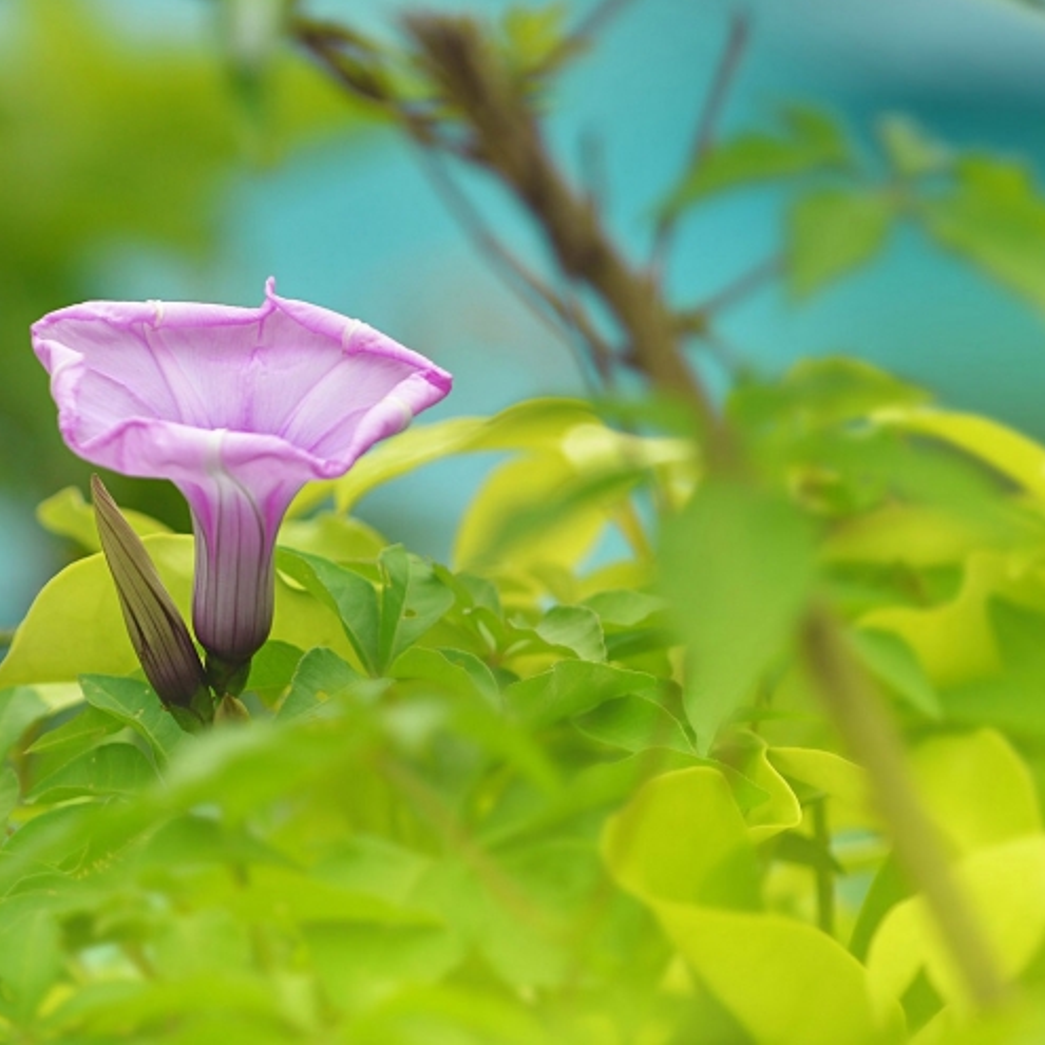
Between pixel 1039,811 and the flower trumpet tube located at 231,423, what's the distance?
0.153 metres

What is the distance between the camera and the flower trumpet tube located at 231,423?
0.360 metres

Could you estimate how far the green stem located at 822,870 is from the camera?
0.365 metres

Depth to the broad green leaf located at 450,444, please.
0.391 metres

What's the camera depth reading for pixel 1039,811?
0.368 metres

